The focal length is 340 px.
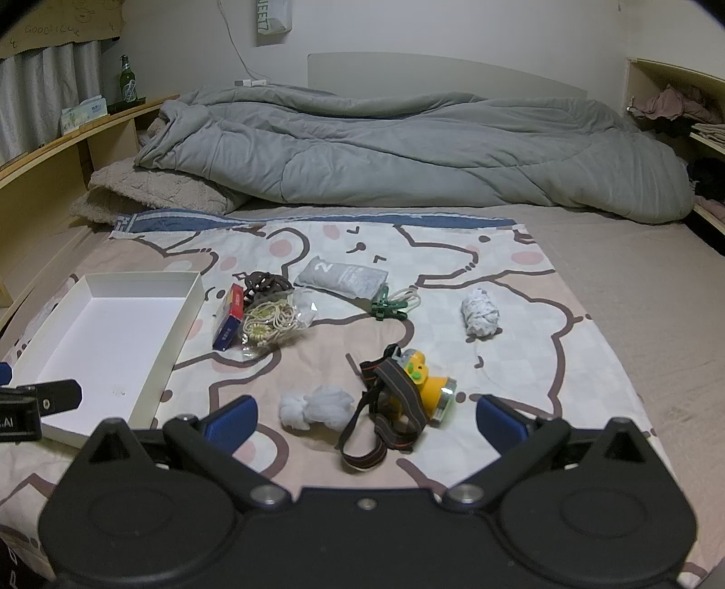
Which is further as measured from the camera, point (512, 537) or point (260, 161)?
point (260, 161)

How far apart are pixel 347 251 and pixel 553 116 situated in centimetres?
95.1

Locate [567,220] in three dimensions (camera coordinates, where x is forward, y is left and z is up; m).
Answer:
(0.767, -0.526, 0.251)

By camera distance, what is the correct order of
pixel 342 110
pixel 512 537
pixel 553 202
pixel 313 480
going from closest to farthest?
1. pixel 512 537
2. pixel 313 480
3. pixel 553 202
4. pixel 342 110

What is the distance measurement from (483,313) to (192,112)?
851 millimetres

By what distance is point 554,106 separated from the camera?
35.60 inches

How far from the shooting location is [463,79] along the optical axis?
40.20 inches

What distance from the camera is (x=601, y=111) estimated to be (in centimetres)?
89.4

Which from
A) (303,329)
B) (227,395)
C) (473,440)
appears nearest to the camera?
(473,440)

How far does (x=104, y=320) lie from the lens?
452 mm

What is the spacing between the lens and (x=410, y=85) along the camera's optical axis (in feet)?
3.432

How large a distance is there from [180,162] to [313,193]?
35.4 centimetres

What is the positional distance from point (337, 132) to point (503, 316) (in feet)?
2.247

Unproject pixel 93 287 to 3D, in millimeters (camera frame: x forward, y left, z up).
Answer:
(481, 527, 52)

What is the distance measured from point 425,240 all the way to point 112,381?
578mm

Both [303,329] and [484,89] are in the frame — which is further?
[484,89]

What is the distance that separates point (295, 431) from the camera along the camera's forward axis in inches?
13.08

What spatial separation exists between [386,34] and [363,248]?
98.4 centimetres

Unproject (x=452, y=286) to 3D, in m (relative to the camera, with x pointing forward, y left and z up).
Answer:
(0.536, -0.135, 0.047)

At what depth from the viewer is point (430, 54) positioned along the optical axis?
3.213 feet

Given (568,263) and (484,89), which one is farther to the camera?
(484,89)

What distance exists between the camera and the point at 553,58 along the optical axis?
0.927m

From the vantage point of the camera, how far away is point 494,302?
1.640 ft
